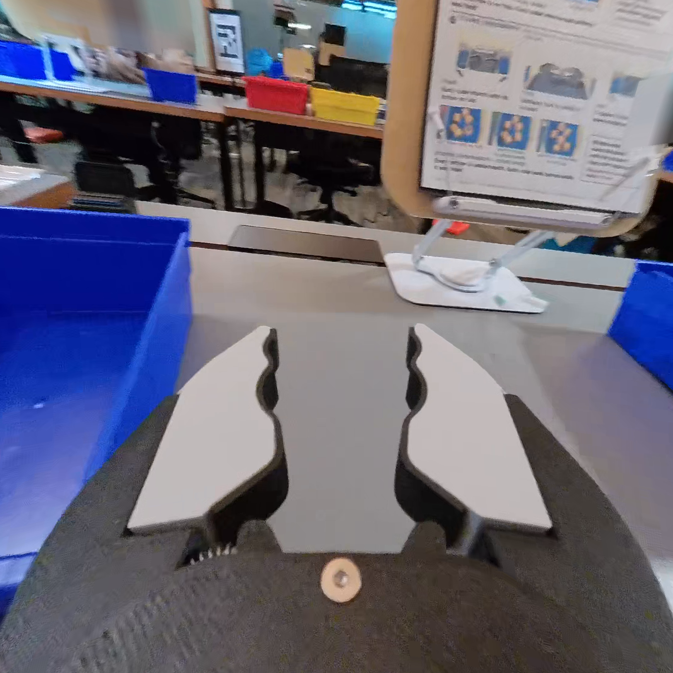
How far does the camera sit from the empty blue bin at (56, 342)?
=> 32.0 cm.
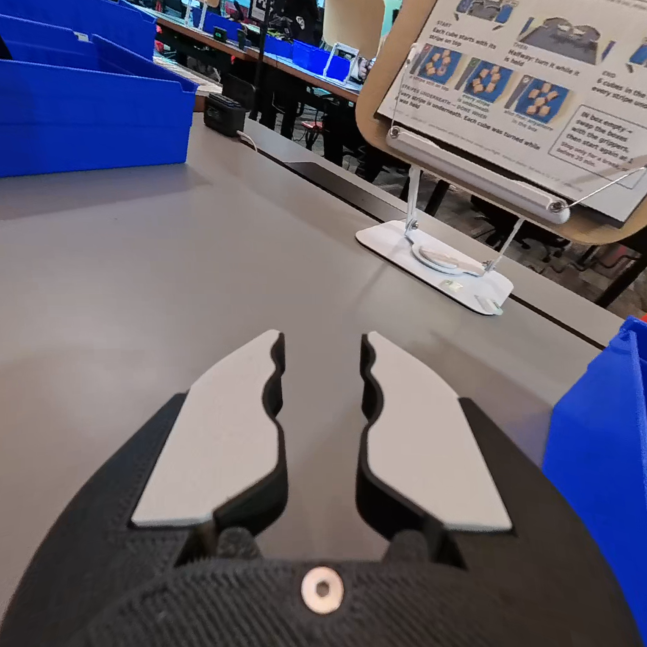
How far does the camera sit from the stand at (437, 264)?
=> 50.1 cm.
